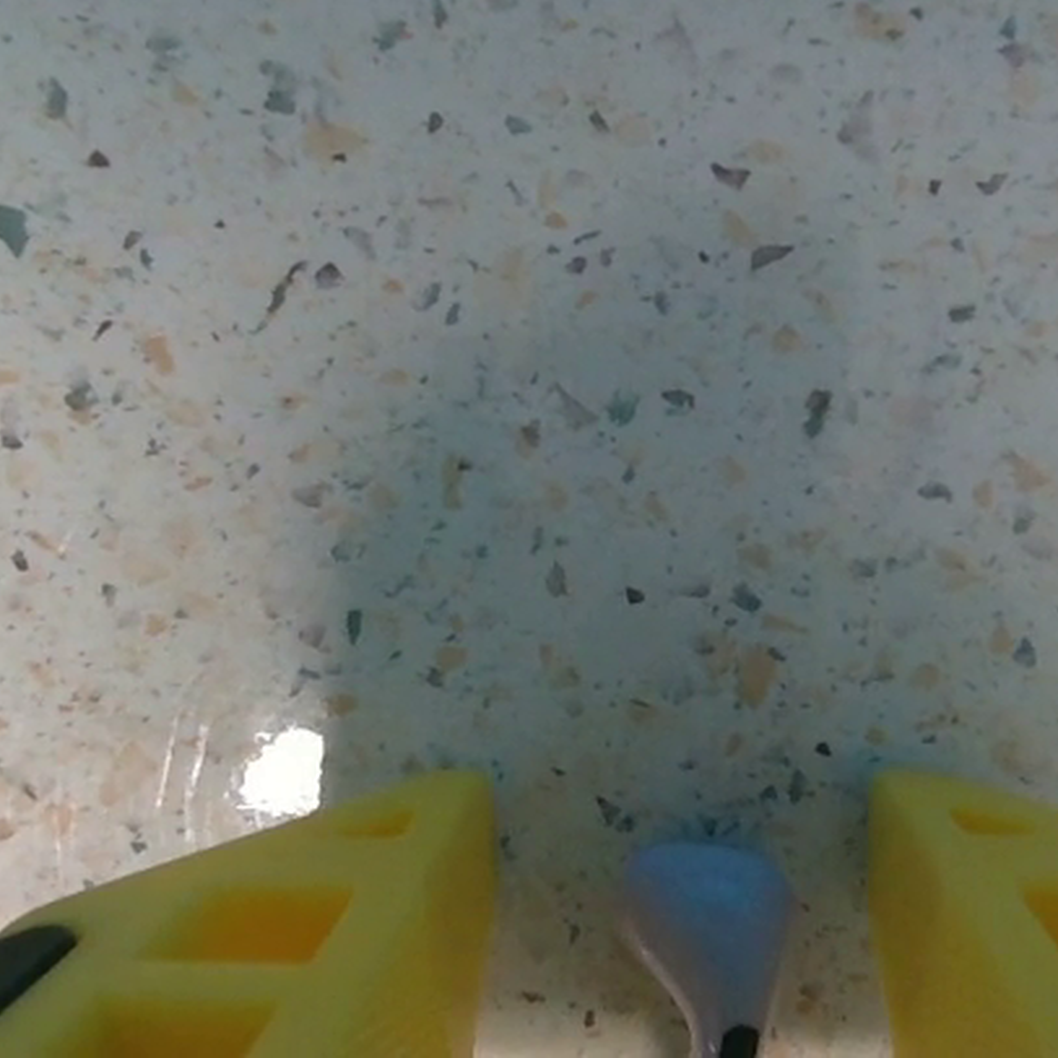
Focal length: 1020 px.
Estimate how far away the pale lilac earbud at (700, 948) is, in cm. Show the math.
True size: about 1.4 cm
Edge pixels: (625, 938), (779, 960)
Apparent size = sqrt((779 - 625)^2 + (960 - 938)^2) = 156 px
Distance = focal length * true size / apparent size = 1020 * 1.4 / 156 = 9.2 cm
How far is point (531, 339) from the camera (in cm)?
8.9
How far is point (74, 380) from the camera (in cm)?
9.0
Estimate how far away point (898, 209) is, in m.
0.087
